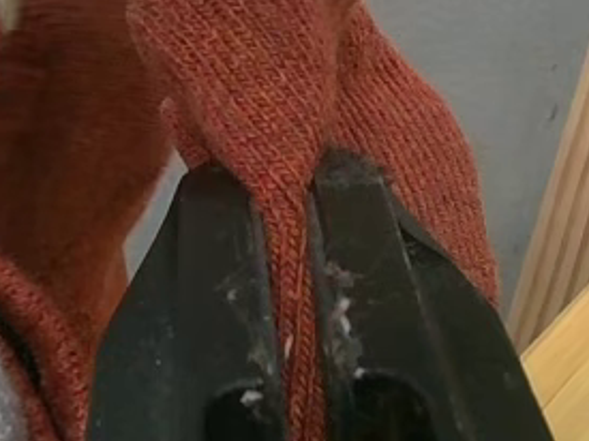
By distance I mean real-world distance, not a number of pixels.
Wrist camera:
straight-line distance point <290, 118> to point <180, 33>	14mm
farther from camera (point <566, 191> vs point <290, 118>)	point <566, 191>
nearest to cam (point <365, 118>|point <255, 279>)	point <255, 279>
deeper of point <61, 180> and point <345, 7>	point <61, 180>
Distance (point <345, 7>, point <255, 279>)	44mm
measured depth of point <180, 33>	83mm
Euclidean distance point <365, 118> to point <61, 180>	48mm
